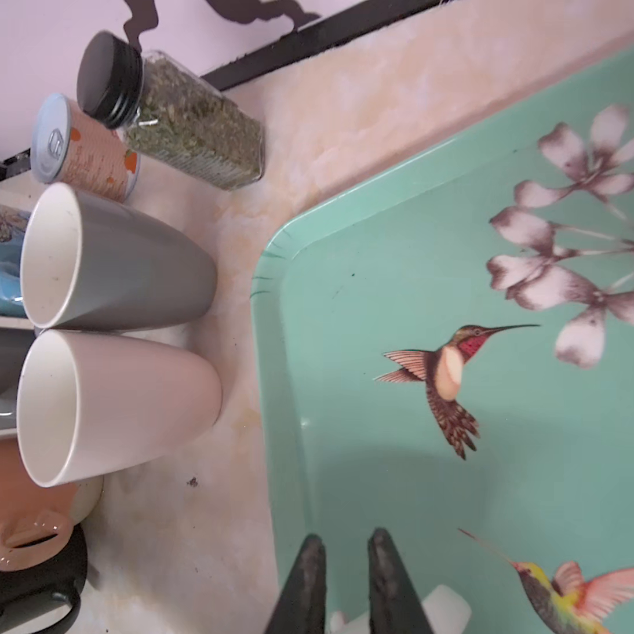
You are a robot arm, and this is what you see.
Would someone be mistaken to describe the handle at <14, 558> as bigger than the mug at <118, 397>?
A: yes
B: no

A

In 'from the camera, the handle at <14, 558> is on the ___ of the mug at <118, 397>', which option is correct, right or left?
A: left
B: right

A

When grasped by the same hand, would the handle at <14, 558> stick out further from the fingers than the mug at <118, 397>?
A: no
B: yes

A

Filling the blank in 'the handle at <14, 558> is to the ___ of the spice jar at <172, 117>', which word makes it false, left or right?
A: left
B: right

B

